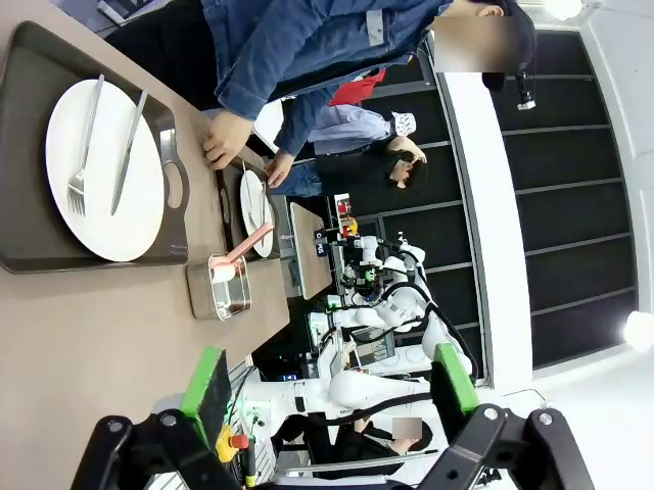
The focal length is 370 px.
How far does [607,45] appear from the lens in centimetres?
365.6

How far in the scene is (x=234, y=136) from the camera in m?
0.78

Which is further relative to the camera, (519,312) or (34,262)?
(519,312)

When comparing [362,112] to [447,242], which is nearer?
[362,112]

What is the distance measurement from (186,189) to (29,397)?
1.491 ft

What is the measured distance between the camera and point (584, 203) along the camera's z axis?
167.27 inches

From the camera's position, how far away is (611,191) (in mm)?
4173

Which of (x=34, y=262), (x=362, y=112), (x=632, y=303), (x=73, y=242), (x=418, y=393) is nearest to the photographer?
(x=34, y=262)

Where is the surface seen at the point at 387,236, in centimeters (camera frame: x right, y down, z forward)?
(80.9, -19.0, 481.5)

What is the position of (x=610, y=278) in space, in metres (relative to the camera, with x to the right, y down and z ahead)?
(4.005, 0.385, 4.140)

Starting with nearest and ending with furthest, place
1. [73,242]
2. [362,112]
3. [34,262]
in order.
1. [34,262]
2. [73,242]
3. [362,112]

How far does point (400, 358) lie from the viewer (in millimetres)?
4060

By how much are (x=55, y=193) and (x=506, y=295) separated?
15.714ft

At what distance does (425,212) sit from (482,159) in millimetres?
1041

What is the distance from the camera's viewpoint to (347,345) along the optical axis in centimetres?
286.5

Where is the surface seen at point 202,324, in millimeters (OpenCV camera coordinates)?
(-234, 139, 672)

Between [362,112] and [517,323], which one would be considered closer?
[362,112]

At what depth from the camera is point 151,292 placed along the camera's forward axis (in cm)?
52.7

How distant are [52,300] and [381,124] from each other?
8.929 feet

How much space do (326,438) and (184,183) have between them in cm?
208.4

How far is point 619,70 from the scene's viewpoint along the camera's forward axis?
358.1cm

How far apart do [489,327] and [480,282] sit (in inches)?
23.29

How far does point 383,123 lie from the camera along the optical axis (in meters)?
2.74
